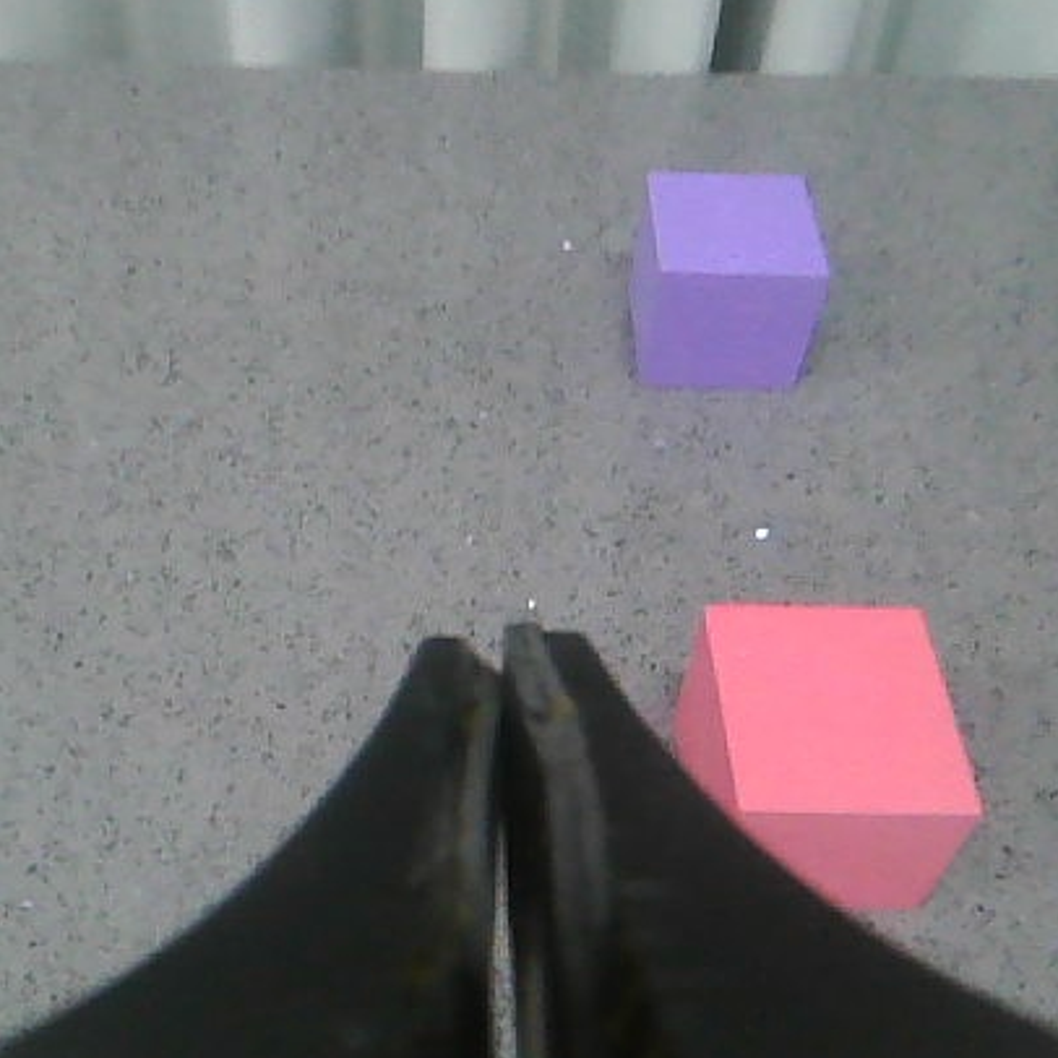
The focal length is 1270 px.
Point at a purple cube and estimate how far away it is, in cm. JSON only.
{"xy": [730, 280], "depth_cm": 45.7}
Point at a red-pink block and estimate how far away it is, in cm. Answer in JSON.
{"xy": [816, 728], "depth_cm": 32.8}
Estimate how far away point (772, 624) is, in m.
0.349
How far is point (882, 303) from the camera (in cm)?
53.6
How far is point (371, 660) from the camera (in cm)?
40.7
